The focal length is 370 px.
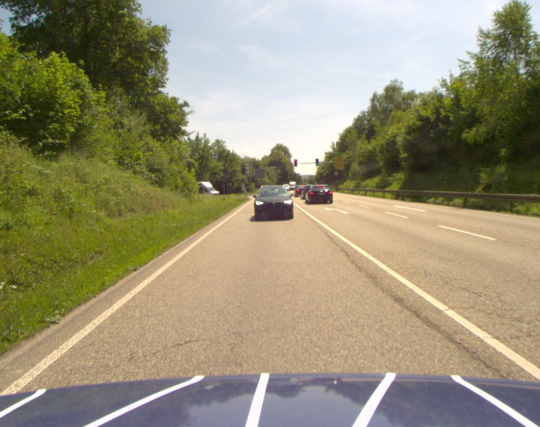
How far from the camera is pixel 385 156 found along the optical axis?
4700 cm

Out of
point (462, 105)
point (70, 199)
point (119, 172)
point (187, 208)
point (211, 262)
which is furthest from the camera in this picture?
point (462, 105)

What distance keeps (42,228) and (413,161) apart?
116 feet

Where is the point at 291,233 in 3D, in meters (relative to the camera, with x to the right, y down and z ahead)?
(0.71, 0.63, 12.51)

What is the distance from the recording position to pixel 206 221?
1738 cm

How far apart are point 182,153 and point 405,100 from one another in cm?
5811

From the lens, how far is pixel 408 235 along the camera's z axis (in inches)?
436

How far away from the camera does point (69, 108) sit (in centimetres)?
1194

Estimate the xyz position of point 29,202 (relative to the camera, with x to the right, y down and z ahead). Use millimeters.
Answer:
(-5571, -269, 8544)

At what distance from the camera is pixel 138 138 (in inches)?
768

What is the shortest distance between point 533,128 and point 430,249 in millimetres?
16993

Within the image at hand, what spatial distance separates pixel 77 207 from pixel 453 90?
2920 cm

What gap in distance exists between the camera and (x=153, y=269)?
7723mm

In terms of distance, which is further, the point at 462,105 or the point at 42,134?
the point at 462,105

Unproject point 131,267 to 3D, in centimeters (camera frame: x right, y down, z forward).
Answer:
(-286, 108, 773)

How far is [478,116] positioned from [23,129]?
2711 centimetres

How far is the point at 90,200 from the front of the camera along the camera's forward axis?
10769 mm

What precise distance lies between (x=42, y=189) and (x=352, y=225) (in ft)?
33.0

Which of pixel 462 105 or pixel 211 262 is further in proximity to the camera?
pixel 462 105

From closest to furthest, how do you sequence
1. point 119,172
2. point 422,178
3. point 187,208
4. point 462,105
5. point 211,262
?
point 211,262 → point 119,172 → point 187,208 → point 462,105 → point 422,178

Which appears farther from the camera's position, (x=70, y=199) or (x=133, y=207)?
(x=133, y=207)

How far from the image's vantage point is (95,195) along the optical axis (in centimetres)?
1166

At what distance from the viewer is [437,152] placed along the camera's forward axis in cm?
3145
